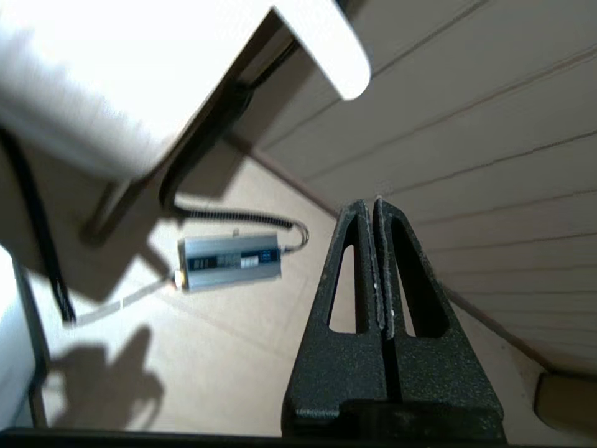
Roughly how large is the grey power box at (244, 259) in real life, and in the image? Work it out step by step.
Actual size: about 24.7 cm
Edges: (180, 265), (280, 257)
Size in the image = sqrt((280 - 180)^2 + (265 - 257)^2) = 100 px
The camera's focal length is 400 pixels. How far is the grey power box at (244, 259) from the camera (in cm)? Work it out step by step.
Distance = focal length * actual size / size in the image = 400 * 24.7 / 100 = 98.8 cm
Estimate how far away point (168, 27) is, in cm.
13.8
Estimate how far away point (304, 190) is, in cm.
113.2
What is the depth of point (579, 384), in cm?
152.4
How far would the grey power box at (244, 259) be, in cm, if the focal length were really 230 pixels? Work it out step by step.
Distance = focal length * actual size / size in the image = 230 * 24.7 / 100 = 56.8 cm
